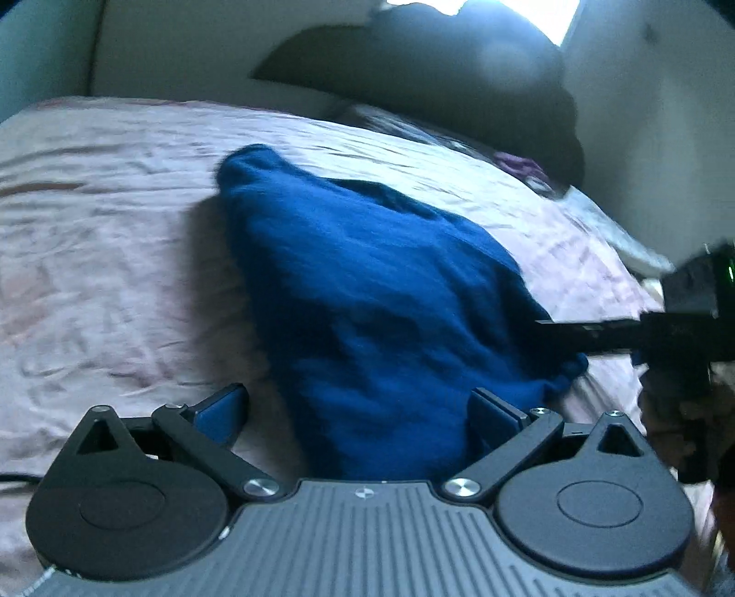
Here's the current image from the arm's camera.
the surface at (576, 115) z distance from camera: 1.554 metres
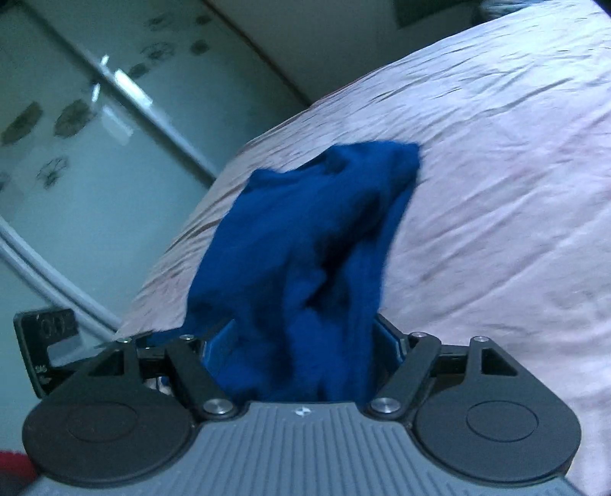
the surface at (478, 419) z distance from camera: 0.045 metres
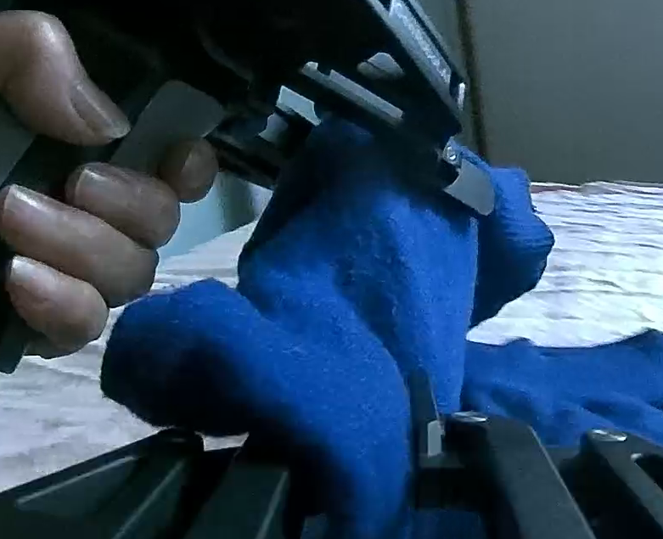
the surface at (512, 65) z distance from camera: 1.563 metres
